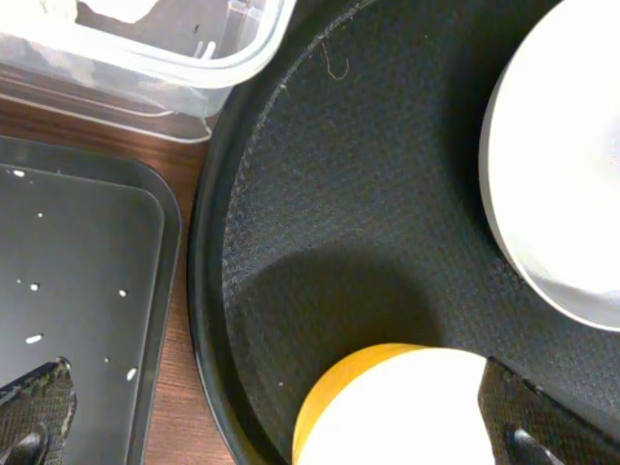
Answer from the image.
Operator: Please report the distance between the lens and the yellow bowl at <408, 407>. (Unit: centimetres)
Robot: Close to 17.4 cm.
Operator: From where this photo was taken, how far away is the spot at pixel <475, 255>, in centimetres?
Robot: That's 23.7 cm.
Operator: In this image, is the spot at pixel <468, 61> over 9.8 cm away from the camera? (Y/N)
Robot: Y
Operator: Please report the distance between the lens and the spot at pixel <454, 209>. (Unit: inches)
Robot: 9.1 in from the camera.
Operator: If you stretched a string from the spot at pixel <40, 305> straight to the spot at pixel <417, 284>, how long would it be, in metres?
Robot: Roughly 0.186 m.
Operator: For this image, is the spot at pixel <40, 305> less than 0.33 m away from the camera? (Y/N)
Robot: Y
